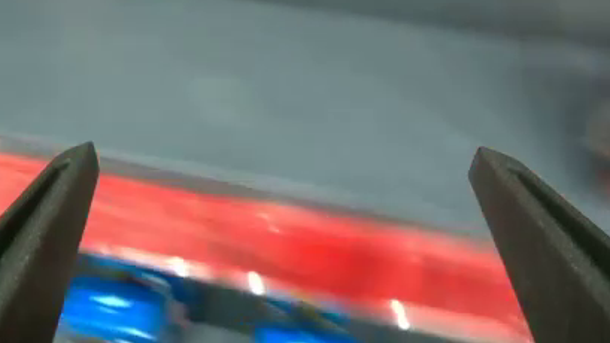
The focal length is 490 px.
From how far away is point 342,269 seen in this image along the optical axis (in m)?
0.22

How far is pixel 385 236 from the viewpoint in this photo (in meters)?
0.20

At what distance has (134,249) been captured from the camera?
0.749 feet

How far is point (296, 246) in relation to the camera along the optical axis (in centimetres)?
21.7

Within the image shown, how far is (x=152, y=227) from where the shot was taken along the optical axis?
225 mm

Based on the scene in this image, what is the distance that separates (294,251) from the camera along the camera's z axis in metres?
0.22

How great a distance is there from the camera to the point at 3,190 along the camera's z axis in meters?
0.23

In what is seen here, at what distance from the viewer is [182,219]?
0.720 ft
